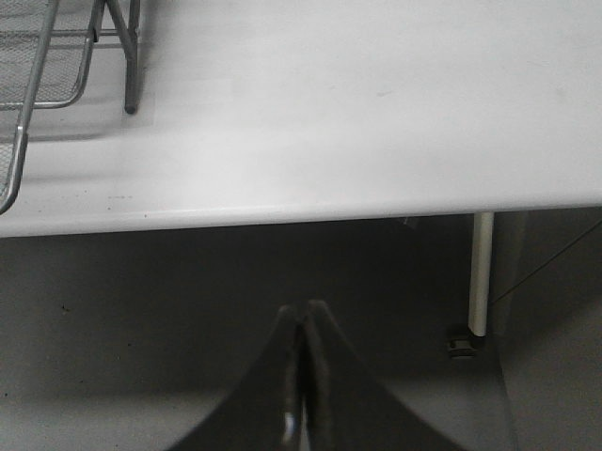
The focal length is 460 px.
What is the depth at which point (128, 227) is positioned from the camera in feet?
1.320

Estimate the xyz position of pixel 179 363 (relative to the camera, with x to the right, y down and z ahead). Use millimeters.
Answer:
(-269, 336, 1052)

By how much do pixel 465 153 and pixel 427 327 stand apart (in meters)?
0.744

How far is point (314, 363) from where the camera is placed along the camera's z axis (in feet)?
0.276

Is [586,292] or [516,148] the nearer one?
[516,148]

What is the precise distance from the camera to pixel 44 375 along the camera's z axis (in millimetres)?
1049

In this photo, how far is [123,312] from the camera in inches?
43.40

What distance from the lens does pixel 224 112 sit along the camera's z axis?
448 millimetres

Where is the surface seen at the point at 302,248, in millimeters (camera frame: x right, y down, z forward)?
(11, 85, 1164)

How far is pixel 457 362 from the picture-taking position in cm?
104.5

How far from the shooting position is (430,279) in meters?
1.130

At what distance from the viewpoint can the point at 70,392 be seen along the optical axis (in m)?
1.033

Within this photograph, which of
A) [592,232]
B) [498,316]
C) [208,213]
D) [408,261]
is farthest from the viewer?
[408,261]

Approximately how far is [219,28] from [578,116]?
370 mm

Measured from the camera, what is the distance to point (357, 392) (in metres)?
0.073

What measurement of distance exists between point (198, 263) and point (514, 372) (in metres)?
0.730

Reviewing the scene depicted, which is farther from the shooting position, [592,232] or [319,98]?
[592,232]

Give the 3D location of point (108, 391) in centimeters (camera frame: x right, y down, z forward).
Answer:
(-41.7, 39.0, 103.0)

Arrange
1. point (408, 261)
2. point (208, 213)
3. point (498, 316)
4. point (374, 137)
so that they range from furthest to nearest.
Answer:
1. point (408, 261)
2. point (498, 316)
3. point (374, 137)
4. point (208, 213)

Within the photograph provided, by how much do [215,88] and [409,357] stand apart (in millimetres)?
814

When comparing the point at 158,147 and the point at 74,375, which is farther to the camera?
the point at 74,375

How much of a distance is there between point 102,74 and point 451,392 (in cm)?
92.9

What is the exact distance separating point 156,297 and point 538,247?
825mm
